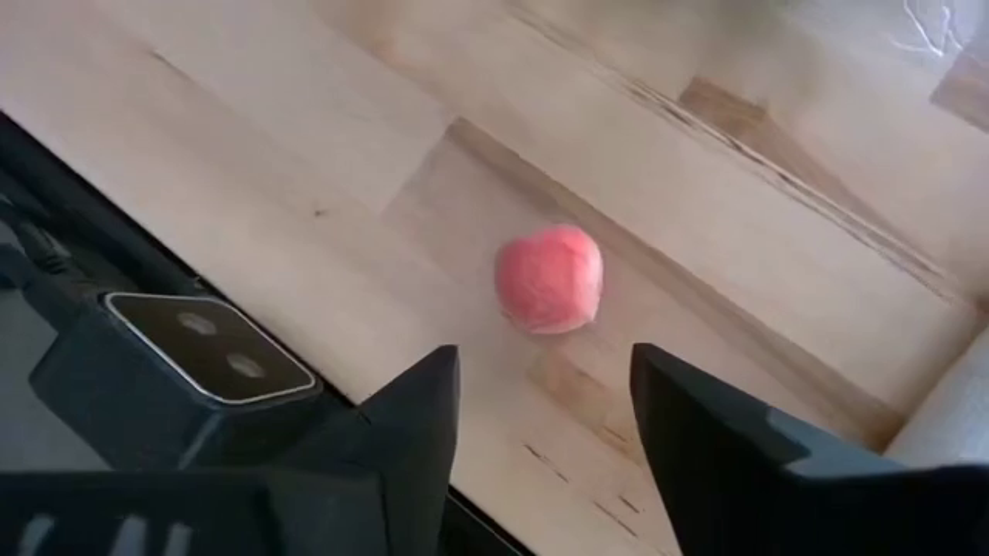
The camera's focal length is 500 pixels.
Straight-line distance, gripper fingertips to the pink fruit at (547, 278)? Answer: 28 millimetres
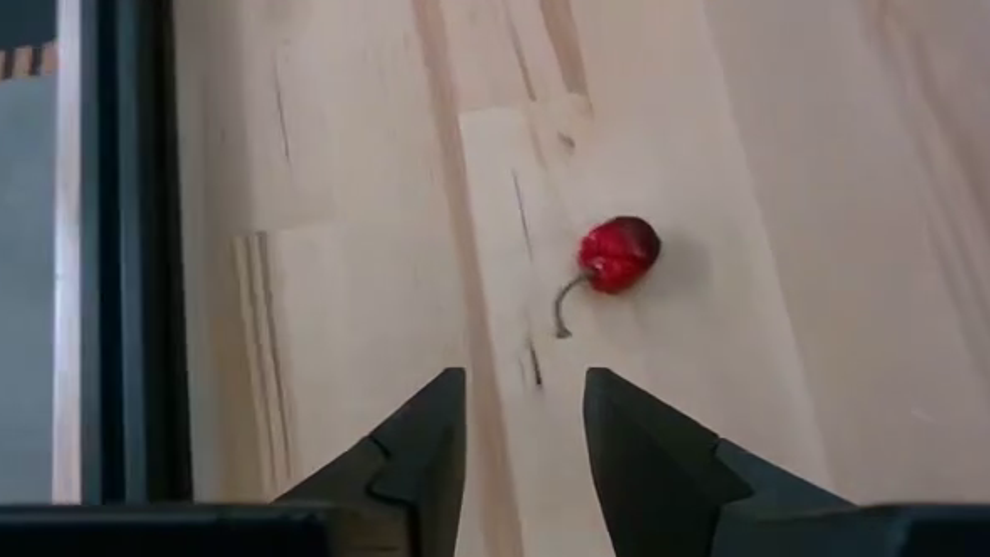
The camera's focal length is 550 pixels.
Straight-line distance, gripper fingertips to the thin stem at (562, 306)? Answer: 58 millimetres
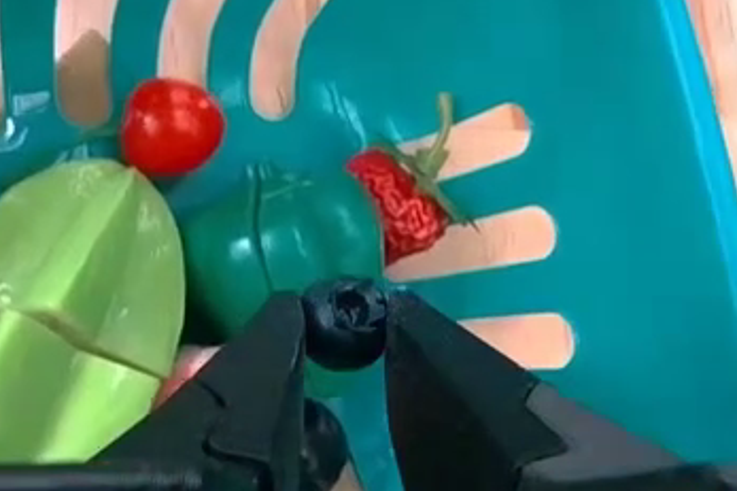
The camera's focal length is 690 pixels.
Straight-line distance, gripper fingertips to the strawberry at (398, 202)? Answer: 67 millimetres
